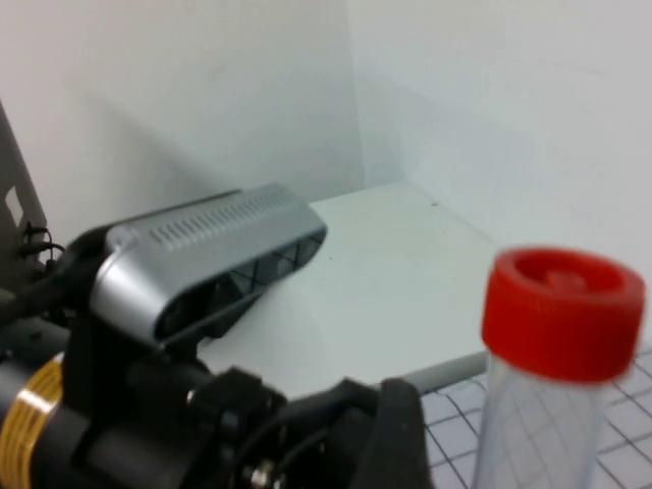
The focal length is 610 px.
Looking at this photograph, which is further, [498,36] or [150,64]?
[150,64]

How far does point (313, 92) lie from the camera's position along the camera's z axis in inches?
50.71

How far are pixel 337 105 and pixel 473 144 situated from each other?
486 millimetres

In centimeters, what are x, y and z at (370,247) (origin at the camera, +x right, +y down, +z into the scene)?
(8.5, -0.7, 98.6)

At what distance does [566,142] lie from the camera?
699mm

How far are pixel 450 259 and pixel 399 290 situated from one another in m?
0.106

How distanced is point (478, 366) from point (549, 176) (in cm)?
24.4

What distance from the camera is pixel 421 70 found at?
98.3 cm

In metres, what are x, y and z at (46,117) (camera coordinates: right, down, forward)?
(-0.538, -0.266, 1.235)

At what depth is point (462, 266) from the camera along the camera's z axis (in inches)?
34.72

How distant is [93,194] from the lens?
1312mm

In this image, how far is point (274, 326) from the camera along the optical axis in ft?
2.707

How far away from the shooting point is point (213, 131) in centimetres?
128.4

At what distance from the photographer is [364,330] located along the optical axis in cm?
78.2

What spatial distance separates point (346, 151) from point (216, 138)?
287 mm

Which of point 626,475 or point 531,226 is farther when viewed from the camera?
point 531,226

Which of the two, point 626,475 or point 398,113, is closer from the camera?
point 626,475

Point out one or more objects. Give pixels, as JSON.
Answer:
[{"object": "capped tube", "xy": [540, 427]}]
